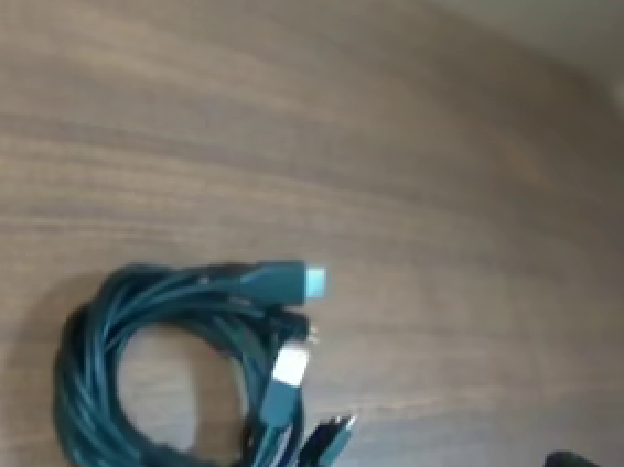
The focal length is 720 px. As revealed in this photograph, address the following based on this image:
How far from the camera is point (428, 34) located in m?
0.688

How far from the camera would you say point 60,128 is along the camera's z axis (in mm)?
341

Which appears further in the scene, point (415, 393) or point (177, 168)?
point (415, 393)

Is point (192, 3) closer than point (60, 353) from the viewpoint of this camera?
No

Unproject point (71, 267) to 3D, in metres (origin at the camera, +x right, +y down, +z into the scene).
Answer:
(-0.109, 0.015, 0.312)

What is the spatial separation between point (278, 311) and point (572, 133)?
592 mm

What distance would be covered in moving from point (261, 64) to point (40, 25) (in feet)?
0.533

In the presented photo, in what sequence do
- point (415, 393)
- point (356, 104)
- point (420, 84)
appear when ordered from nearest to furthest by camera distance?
point (415, 393) → point (356, 104) → point (420, 84)

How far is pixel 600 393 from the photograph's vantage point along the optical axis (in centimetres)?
60.6

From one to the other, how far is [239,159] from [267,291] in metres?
0.122

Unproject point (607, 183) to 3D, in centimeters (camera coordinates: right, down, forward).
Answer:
(31.7, -5.5, 83.0)

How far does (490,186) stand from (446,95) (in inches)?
3.57

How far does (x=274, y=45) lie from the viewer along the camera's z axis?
1.654 feet

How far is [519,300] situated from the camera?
22.92 inches

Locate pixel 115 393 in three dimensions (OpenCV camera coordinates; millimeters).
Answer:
(-82, 67, 292)

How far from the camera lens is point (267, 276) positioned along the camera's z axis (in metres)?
0.327

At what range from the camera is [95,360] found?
0.275 m

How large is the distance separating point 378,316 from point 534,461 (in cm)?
15.5

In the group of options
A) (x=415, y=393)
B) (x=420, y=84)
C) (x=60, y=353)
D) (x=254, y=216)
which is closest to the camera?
(x=60, y=353)

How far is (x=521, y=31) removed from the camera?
32.36 inches

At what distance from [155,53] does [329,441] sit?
0.247 meters

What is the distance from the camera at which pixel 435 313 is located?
0.494m

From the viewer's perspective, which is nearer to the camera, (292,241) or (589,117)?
(292,241)
